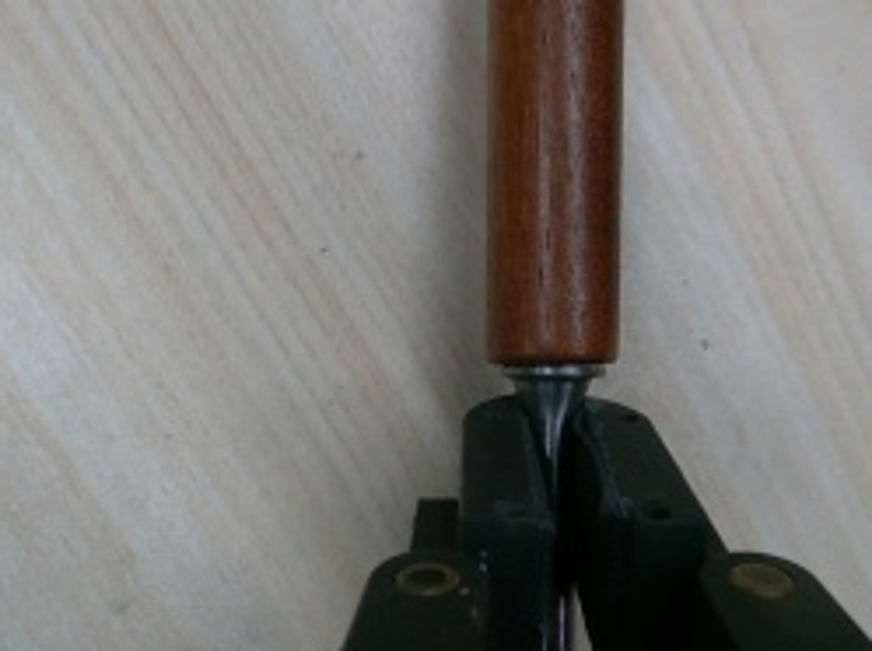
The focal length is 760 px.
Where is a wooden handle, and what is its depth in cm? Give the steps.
Pixel: (551, 29)
Opposite edges: (492, 179), (618, 181)
Size in pixels = sqrt((618 - 492)^2 + (181 - 179)^2) = 126 px
Real size: about 1.4 cm
Distance from the camera = focal length * real size / size in pixels = 760 * 1.4 / 126 = 8.4 cm
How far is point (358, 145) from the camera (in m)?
0.110
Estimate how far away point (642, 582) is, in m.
0.076
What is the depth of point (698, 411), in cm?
12.4
